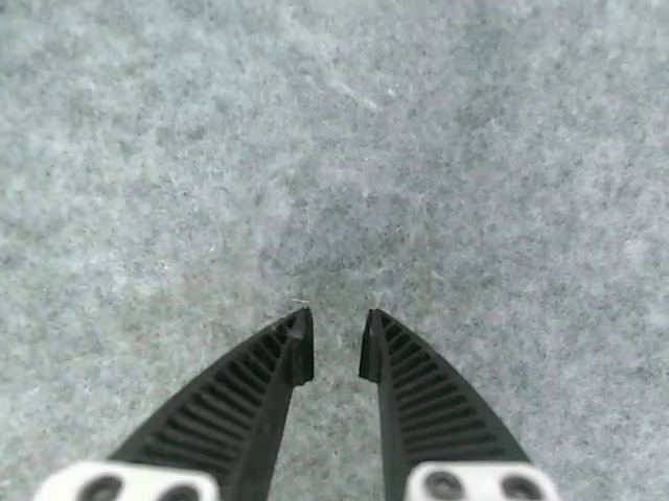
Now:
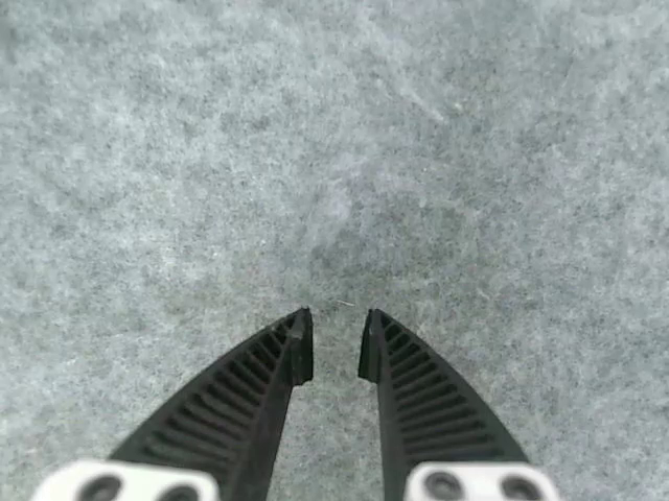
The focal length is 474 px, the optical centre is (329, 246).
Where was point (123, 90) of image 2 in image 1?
[57, 117]
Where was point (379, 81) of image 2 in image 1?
[309, 78]
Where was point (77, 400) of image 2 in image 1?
[45, 427]
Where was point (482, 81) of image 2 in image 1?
[413, 65]
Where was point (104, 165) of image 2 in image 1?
[45, 193]
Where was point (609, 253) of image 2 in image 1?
[563, 220]
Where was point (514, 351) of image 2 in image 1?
[478, 329]
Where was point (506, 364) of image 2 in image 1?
[471, 343]
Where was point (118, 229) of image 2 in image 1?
[67, 254]
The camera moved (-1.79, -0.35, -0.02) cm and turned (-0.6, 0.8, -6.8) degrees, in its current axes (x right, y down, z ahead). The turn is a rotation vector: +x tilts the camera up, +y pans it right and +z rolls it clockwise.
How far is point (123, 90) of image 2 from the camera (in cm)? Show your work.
Same point in image 1: (57, 117)
Lens distortion: small
Corrected for the turn = (57, 117) rotated by (0.6, -0.8, 6.8) degrees = (65, 79)
Shift in x = 65 - 123 = -58 px
Pixels from centre = 65 - 329 = -264 px
Depth = (focal length · move right - pixels from centre · move ahead) / shift = (474 · (-1.79) - (-264) · (-0.02)) / (-58) = (-848.46 - 5.28) / (-58) = -853.74 / (-58) = 14.7 cm
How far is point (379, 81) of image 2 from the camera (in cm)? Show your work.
Same point in image 1: (309, 78)
Lens distortion: small
Corrected for the turn = (309, 78) rotated by (0.6, -0.8, 6.8) degrees = (323, 71)
Shift in x = 323 - 379 = -56 px
Pixels from centre = 323 - 329 = -6 px
Depth = (focal length · move right - pixels from centre · move ahead) / shift = (474 · (-1.79) - (-6) · (-0.02)) / (-56) = (-848.46 - 0.12) / (-56) = -848.58 / (-56) = 15.2 cm
